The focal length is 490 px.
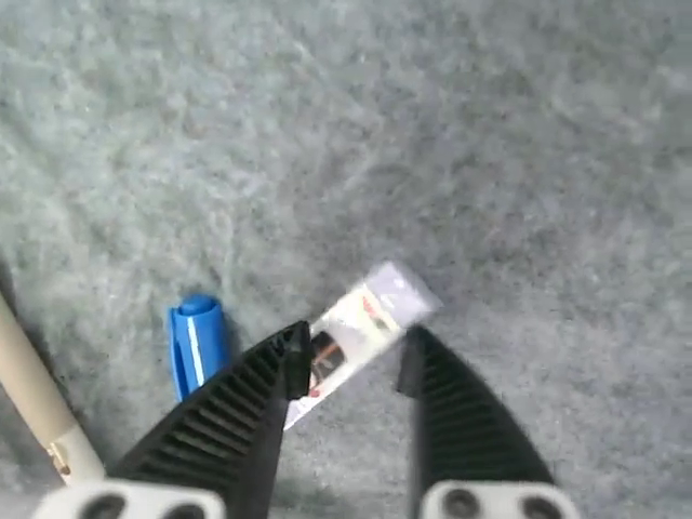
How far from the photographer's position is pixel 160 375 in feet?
0.47

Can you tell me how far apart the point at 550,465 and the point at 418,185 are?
0.09 m

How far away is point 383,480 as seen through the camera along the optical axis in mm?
150

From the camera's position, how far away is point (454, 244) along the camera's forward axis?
0.414 feet

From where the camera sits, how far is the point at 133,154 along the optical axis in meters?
0.12

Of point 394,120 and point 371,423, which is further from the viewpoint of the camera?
point 371,423

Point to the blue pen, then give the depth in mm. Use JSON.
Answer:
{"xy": [196, 341], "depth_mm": 130}

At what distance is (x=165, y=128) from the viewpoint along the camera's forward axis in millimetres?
122

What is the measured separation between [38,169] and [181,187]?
38mm

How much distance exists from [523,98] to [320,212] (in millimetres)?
56

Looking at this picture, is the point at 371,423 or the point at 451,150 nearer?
the point at 451,150

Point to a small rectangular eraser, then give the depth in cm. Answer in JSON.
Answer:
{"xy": [373, 308], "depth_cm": 12.7}

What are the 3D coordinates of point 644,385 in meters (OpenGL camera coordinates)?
(0.079, -0.035, -0.135)

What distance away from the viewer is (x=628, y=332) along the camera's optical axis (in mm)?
130

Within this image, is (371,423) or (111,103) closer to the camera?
(111,103)

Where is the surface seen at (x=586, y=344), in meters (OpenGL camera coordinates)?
(0.062, -0.023, -0.132)

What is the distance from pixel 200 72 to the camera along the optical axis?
0.12 meters

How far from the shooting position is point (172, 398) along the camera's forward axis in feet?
0.48

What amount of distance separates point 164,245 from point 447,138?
7.9cm
